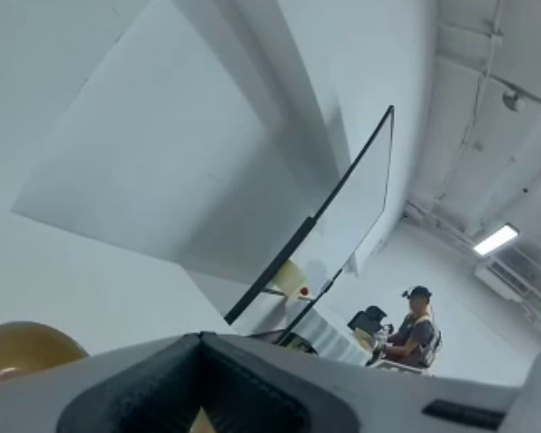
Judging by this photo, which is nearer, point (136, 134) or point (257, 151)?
point (136, 134)

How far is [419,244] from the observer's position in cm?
486.8

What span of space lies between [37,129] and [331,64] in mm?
869

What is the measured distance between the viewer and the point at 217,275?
1271mm

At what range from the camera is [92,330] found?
25.5 cm

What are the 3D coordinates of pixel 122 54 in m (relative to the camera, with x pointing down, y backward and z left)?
(-0.373, -0.438, 0.308)

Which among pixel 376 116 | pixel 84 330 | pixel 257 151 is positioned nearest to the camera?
pixel 84 330

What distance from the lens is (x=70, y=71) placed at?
260 mm

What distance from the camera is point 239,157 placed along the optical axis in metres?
0.924

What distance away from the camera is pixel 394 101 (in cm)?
150.3

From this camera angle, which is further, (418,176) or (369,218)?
(418,176)

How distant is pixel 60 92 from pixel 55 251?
10.19 inches

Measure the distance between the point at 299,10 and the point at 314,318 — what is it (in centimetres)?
213.9

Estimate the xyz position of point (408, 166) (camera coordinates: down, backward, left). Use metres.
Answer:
(-0.579, -2.998, -1.663)

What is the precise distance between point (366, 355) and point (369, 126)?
1.842 metres

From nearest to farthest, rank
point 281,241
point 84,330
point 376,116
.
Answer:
point 84,330, point 376,116, point 281,241

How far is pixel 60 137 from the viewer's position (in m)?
0.419

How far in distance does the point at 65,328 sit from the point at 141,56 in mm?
582

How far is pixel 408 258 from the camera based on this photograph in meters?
4.838

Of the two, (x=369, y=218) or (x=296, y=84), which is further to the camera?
(x=369, y=218)

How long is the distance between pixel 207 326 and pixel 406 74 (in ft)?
5.883

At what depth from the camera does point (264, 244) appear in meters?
1.469

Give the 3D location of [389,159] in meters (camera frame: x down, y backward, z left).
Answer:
(-0.289, -1.326, -0.633)
